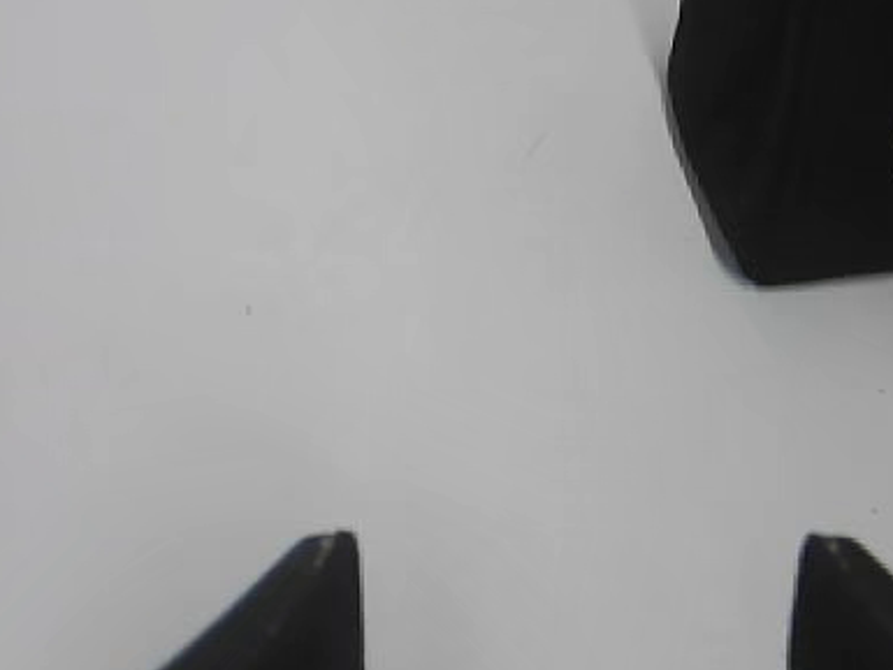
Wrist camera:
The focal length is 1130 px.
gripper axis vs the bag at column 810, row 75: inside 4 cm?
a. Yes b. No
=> b.
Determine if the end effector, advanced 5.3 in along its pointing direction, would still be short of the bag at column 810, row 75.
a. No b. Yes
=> b.
